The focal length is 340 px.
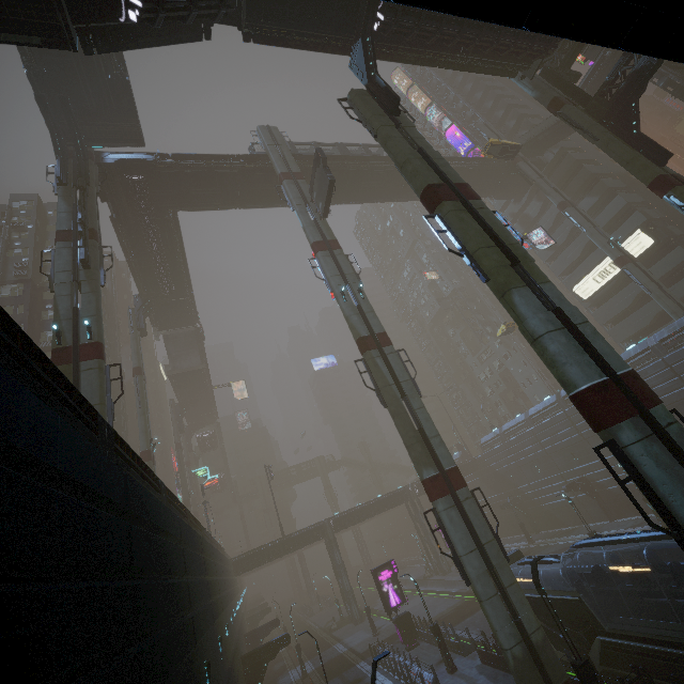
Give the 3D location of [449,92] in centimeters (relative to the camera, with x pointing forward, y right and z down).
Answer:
(6272, 1970, -4577)

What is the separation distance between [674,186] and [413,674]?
32978 millimetres

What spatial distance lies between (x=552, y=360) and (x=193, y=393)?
58130 mm

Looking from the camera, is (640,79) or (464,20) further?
(640,79)

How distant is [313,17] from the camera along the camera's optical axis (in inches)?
620

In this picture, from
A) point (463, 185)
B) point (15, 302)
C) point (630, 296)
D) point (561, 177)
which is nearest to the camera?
point (463, 185)

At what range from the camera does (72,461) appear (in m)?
4.37

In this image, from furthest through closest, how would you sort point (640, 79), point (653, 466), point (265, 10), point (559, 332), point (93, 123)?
point (93, 123), point (640, 79), point (265, 10), point (559, 332), point (653, 466)

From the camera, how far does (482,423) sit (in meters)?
71.6

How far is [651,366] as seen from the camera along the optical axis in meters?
31.7

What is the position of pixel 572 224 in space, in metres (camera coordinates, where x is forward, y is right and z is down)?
(46.66, 31.42, -15.97)

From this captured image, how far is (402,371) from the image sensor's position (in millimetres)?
20984

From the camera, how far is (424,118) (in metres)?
68.1

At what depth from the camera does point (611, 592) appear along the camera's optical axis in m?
14.2

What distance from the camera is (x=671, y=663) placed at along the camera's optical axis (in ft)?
40.6

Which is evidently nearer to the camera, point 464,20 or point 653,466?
point 653,466

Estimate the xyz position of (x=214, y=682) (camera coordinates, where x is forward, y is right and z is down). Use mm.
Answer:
(12812, -4785, 12752)

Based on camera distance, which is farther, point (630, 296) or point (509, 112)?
point (509, 112)

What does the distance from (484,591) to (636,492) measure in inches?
1232

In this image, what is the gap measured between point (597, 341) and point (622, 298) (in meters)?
43.1

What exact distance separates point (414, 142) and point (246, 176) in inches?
924

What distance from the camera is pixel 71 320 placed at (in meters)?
18.2

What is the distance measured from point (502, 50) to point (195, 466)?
78.8 metres
